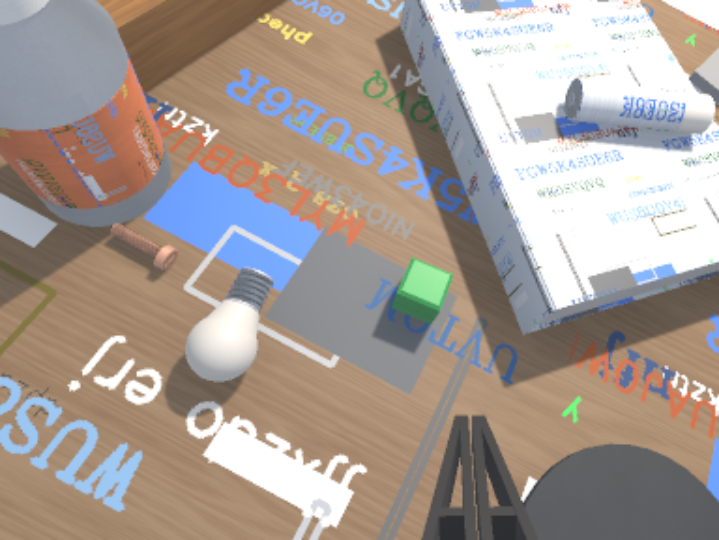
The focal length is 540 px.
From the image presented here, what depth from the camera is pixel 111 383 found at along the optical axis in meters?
0.210

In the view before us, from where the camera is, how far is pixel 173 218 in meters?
0.235

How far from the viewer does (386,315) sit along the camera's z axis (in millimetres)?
226

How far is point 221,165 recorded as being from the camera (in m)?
0.246

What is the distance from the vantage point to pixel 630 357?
22.6 cm

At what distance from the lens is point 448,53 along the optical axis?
238mm

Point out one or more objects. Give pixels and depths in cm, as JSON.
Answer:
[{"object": "bottle", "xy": [30, 62], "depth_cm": 15.8}, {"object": "bolt", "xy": [146, 246], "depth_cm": 22.3}, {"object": "battery", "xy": [639, 107], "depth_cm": 21.6}, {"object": "book", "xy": [560, 171], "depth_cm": 21.9}, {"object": "block", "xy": [422, 291], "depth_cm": 20.9}, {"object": "bulb", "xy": [229, 330], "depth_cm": 19.6}]
